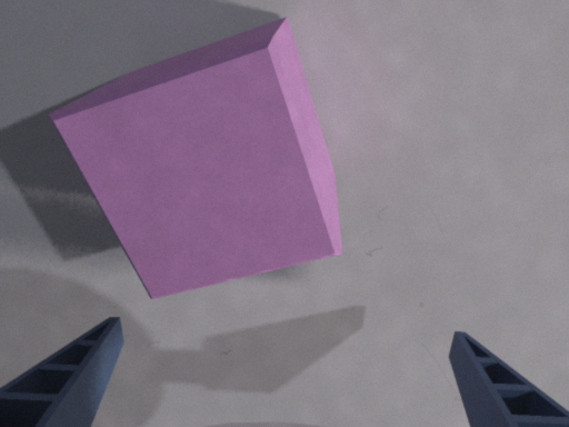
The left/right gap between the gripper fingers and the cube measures 13 millimeters to the left.
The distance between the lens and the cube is 81 millimeters.
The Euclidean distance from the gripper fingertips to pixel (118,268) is 58 millimeters.
